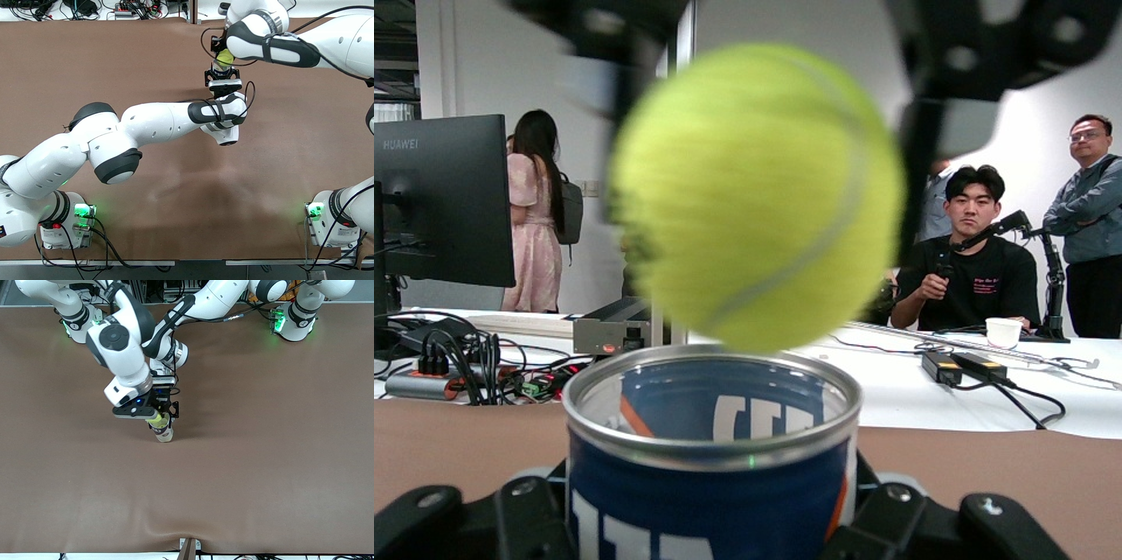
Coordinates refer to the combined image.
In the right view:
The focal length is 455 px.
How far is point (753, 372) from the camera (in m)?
0.147
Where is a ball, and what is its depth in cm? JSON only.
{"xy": [755, 191], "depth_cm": 11.0}
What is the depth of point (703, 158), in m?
0.110
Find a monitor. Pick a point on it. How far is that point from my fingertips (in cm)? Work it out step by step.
Where the fingertips would meet: at (722, 455), depth ≈ 16.4 cm
Monitor: at (445, 198), depth ≈ 84.9 cm
Ahead = object depth − fingertip depth = 84.9 − 16.4 = 68.5 cm
Right of the fingertips ≈ -56.8 cm
Down from the fingertips ≈ -22.5 cm
Total distance = √(ahead² + right² + down²) = √(68.5² + (-56.8)² + (-22.5)²) = 91.8 cm
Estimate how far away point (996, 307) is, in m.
1.549
